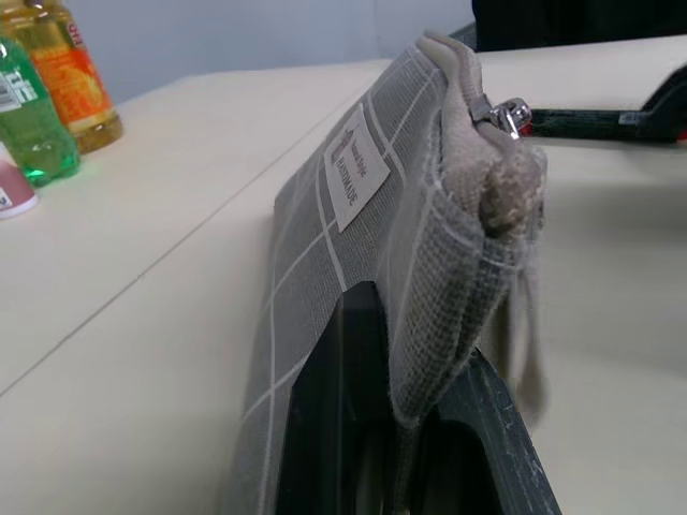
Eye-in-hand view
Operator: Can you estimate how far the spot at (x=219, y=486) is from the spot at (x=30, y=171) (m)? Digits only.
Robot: 0.382
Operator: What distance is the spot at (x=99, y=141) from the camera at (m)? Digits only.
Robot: 0.456
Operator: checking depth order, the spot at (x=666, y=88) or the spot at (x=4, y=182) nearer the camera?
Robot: spot at (x=666, y=88)
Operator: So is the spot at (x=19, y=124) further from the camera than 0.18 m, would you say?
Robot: Yes.
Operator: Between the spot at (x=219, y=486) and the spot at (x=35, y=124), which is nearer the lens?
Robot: spot at (x=219, y=486)
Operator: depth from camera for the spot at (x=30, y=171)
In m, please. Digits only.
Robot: 0.377
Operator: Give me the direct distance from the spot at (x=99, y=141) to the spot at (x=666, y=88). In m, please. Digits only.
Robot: 0.504
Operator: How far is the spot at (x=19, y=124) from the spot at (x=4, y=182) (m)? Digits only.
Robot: 0.062
